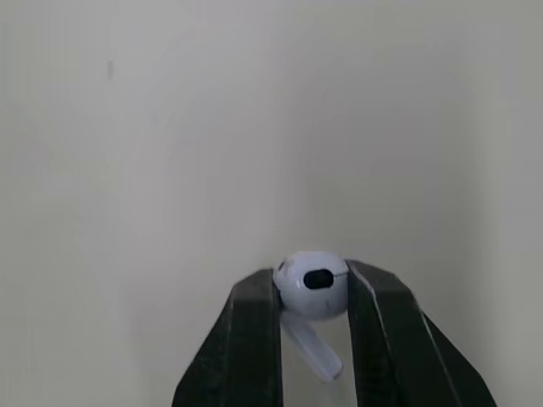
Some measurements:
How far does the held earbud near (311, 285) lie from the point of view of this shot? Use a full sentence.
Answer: The depth of the held earbud near (311, 285) is 9.2 centimeters.
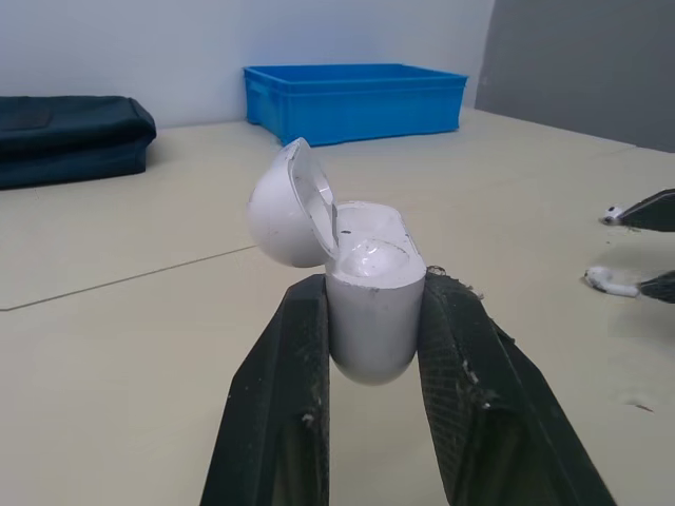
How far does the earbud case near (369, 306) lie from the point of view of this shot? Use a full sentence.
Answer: The depth of the earbud case near (369, 306) is 7.8 centimeters.
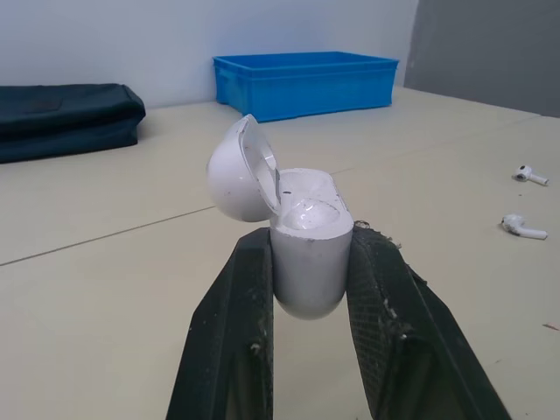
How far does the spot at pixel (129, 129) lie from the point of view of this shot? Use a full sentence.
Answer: The depth of the spot at pixel (129, 129) is 46.5 centimeters.
